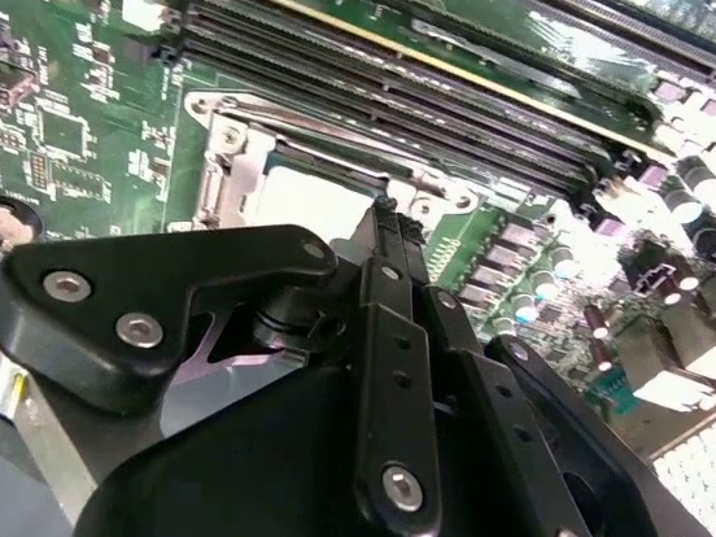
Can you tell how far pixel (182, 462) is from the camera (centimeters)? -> 6.0
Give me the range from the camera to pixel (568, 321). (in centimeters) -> 21.5
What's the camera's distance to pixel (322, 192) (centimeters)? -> 17.5
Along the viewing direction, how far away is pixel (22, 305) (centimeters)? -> 6.6
